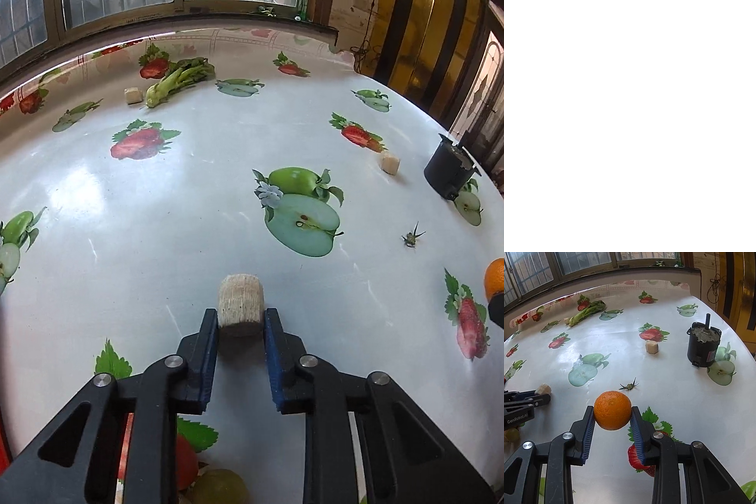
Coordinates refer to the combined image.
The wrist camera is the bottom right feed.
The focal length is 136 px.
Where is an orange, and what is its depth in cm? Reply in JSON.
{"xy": [612, 410], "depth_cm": 10.2}
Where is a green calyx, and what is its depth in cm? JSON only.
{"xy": [628, 386], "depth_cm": 21.6}
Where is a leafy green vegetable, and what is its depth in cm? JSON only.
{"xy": [587, 312], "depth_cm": 44.9}
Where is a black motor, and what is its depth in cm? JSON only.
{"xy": [704, 346], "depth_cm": 17.9}
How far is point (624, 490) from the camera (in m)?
0.114
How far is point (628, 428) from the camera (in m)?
0.170
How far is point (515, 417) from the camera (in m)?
0.126
